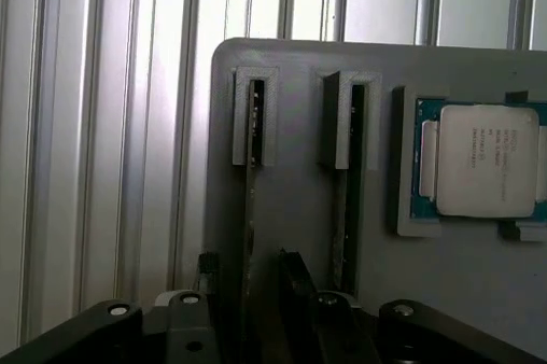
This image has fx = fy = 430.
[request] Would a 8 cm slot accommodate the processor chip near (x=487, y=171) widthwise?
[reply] yes
